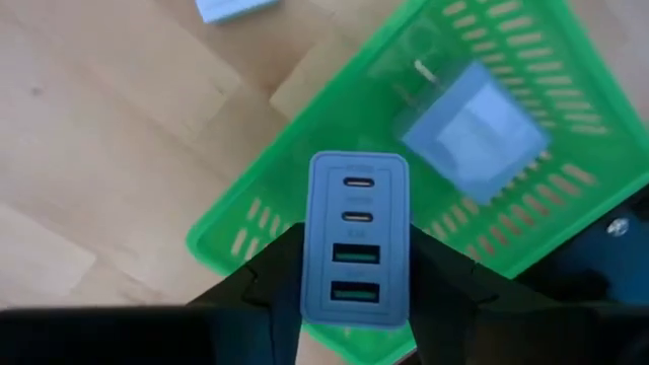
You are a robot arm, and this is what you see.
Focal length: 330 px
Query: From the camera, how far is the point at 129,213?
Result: 7.3 in
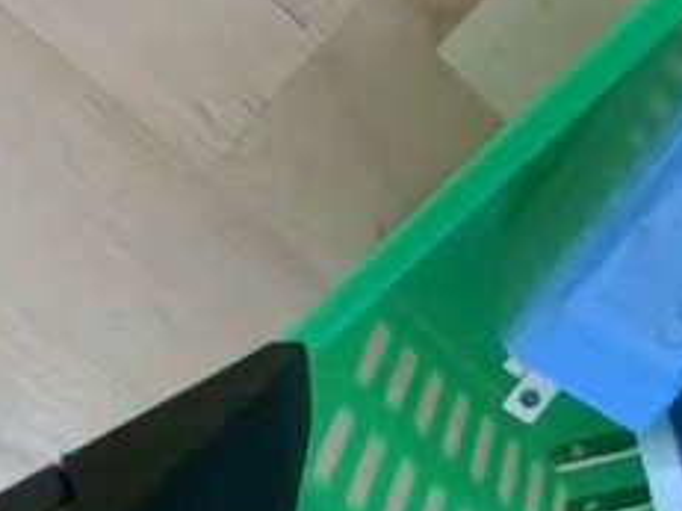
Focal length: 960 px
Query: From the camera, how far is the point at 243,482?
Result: 3.5 in
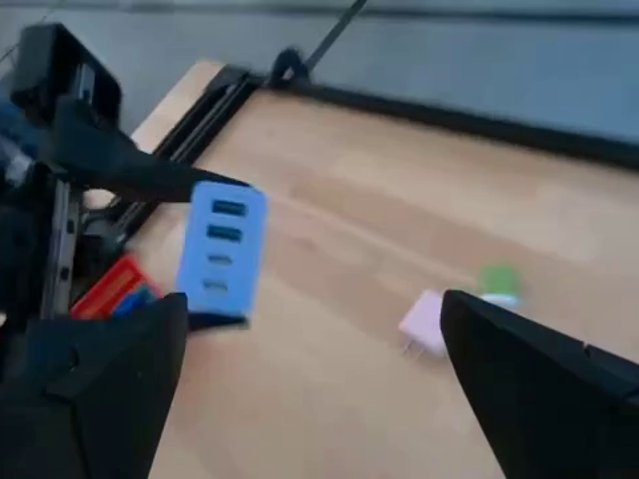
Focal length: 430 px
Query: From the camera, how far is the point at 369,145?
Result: 21.0 in
